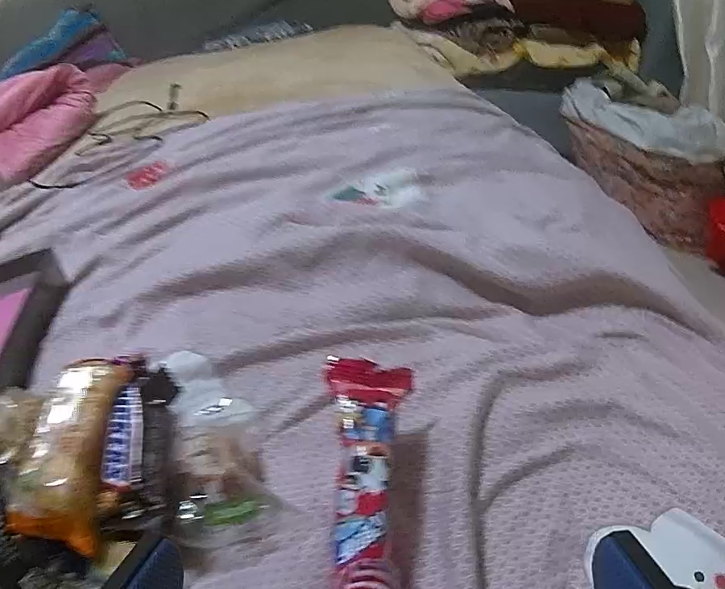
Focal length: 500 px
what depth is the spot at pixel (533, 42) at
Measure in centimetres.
143cm.
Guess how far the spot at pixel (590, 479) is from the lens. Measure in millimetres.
196mm.
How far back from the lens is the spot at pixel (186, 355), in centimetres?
27cm.
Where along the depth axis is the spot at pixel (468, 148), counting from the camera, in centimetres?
49cm.
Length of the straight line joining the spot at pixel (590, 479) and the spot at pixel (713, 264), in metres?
1.28m.
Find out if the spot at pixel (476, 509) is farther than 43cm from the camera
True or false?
False.
